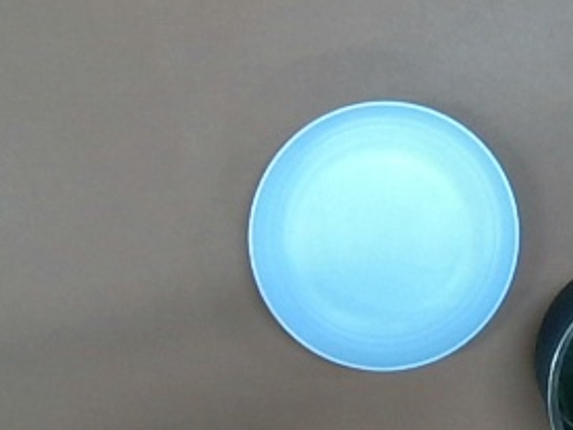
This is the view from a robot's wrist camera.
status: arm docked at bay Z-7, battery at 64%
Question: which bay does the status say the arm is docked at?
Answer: the arm is docked at bay Z-7.

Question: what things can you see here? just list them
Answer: a blue plate, part of a dark rounded object

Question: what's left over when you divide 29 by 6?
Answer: 5

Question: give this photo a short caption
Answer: round plate on a brown surface

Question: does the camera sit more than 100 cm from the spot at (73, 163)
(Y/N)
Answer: N

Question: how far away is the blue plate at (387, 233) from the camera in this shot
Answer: ~61.0 cm

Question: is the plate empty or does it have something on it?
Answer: it's empty

